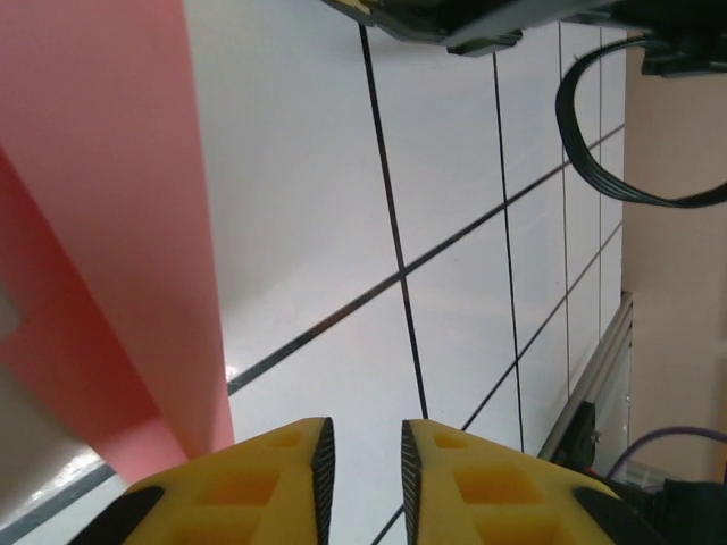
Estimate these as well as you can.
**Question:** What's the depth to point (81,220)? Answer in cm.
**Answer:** About 9.1cm

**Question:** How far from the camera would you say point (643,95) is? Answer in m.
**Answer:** About 0.464m

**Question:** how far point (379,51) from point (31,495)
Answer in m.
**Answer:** About 0.157m

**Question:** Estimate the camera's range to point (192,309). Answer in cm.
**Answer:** About 11.2cm

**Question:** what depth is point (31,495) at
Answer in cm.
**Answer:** About 8.9cm

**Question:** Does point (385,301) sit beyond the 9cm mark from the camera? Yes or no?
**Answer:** Yes

